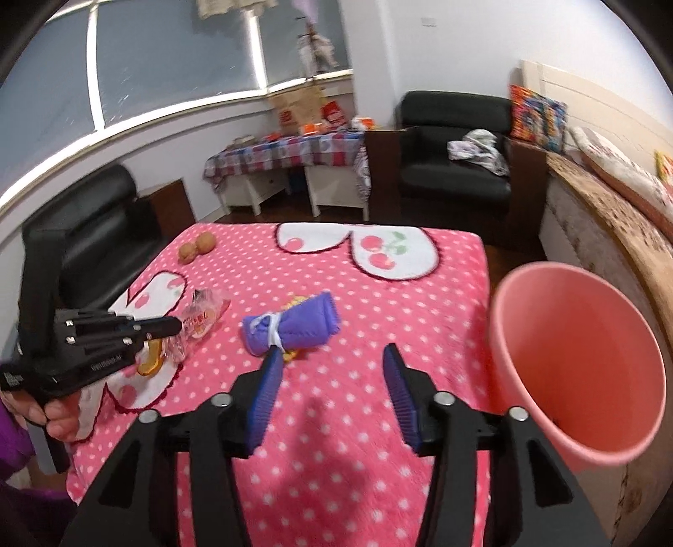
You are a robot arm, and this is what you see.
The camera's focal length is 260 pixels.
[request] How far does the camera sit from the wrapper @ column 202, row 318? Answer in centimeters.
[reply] 22.6 cm
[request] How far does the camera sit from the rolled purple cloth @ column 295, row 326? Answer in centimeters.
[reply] 20.0 cm
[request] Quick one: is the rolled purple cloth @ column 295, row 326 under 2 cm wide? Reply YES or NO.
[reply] NO
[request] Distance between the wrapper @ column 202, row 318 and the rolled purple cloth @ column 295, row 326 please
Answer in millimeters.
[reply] 99 mm
